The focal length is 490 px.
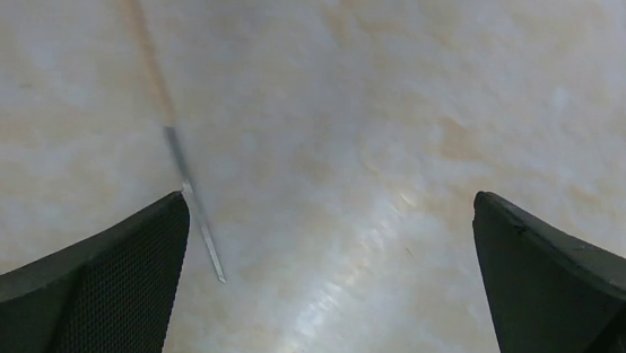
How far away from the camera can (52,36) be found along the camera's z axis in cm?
27.2

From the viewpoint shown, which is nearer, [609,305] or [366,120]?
[609,305]

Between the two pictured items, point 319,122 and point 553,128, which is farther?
point 553,128

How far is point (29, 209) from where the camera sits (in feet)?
0.96

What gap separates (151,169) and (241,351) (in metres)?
0.13

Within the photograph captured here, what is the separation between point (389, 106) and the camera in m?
0.31

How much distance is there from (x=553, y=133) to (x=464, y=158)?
0.07 metres

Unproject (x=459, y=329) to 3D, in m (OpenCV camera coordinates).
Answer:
(0.105, 0.109, 0.351)

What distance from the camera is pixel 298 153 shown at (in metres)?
0.31

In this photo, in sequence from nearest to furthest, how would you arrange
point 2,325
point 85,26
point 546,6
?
1. point 2,325
2. point 85,26
3. point 546,6

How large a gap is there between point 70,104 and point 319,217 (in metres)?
0.16

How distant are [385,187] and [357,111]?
5.4cm

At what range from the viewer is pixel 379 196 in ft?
1.05

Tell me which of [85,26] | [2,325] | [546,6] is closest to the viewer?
[2,325]

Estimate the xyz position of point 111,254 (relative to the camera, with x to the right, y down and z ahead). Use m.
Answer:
(-0.040, 0.015, 0.099)

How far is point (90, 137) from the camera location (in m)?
0.29

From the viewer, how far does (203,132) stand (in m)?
0.29

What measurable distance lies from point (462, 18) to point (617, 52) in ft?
0.39

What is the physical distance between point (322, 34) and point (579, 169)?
8.05 inches

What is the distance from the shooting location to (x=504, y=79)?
0.31 m

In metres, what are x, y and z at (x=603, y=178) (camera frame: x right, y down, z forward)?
(0.209, 0.002, 0.341)

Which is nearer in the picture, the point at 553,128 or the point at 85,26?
the point at 85,26

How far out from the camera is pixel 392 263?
332 millimetres
